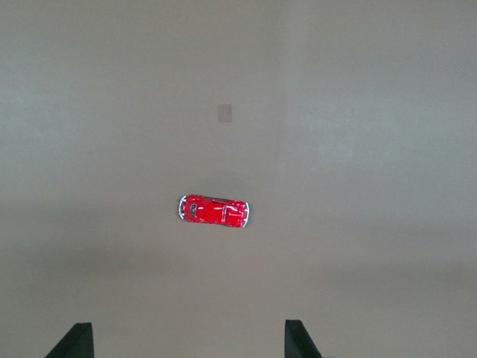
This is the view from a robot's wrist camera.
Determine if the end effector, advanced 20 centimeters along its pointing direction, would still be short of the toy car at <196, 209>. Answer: yes
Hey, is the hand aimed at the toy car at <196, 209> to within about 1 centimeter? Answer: no
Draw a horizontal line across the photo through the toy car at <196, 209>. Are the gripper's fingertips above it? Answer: no
